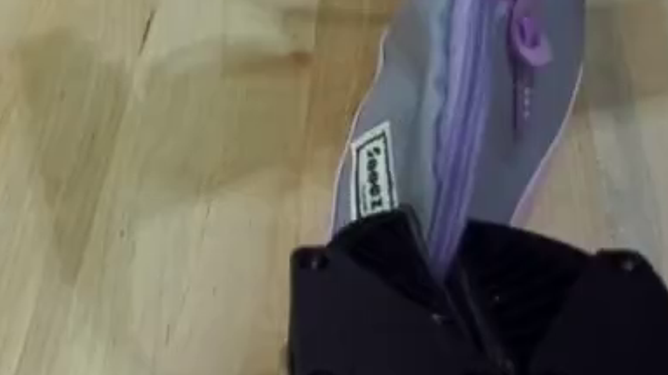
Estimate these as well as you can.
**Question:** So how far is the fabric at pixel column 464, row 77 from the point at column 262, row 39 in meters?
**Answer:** Approximately 0.159 m

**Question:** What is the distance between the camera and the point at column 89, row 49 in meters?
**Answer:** Approximately 0.326 m

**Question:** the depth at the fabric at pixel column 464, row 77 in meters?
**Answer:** Approximately 0.201 m

